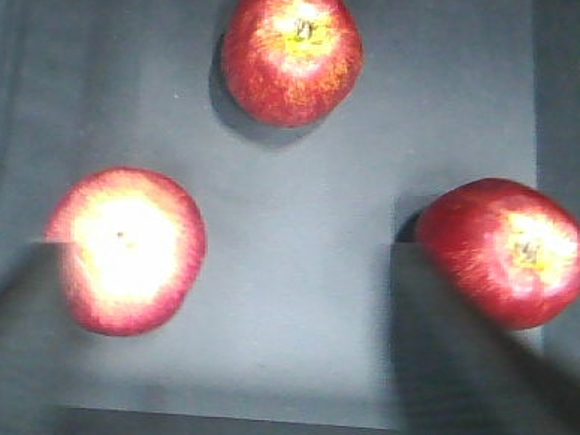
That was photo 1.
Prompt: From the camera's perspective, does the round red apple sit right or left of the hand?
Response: left

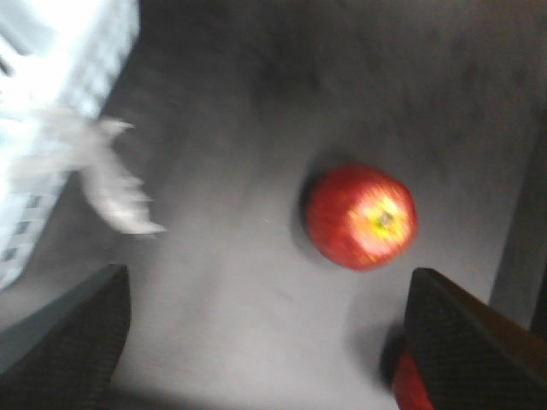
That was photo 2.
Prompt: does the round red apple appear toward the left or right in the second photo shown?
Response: right

